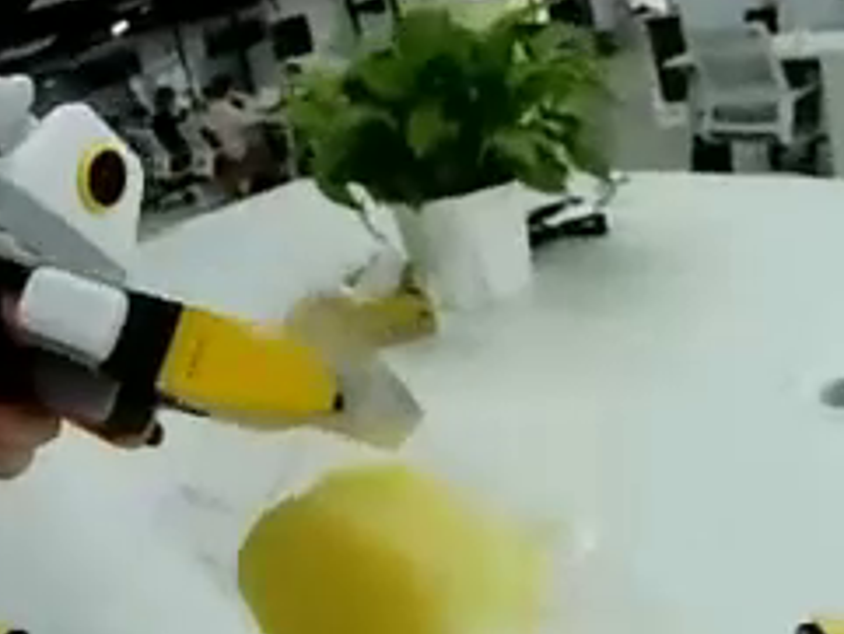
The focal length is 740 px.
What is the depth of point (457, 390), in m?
0.65
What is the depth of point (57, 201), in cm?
24.5
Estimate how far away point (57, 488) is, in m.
0.64
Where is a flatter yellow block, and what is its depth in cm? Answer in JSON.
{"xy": [379, 579], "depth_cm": 19.1}
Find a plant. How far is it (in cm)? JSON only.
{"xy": [450, 113], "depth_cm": 73.0}
